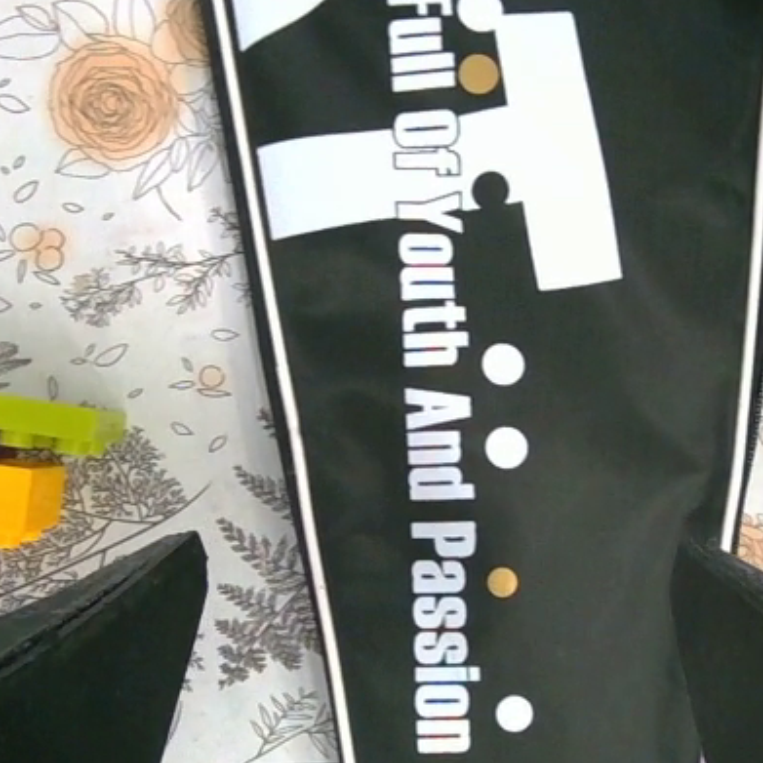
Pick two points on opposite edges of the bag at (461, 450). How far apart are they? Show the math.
True size ≈ 14.0 cm
Endpoints: (285, 450), (750, 450)
Size in the image = 750 − 285 = 465 px
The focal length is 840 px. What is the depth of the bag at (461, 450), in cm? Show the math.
Depth = focal length × true size ÷ size in the image = 840 × 14.0 ÷ 465 = 25.3 cm
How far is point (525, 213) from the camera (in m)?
0.24
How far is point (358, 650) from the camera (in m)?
0.25
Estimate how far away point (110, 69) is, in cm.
26.4
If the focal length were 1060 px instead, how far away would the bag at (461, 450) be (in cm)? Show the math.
Depth = focal length × true size ÷ size in the image = 1060 × 14.0 ÷ 465 = 31.9 cm
